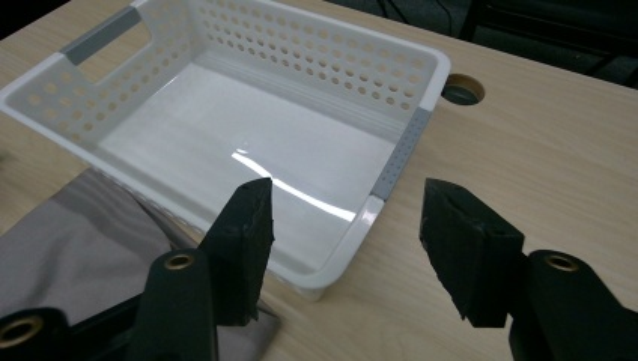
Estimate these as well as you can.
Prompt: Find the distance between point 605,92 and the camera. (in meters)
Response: 0.337

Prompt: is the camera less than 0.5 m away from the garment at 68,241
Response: yes

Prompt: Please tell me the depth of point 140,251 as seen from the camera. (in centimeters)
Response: 23.9

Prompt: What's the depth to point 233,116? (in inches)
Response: 13.3

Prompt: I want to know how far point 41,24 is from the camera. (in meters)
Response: 0.457

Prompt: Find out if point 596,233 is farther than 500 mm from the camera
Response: no

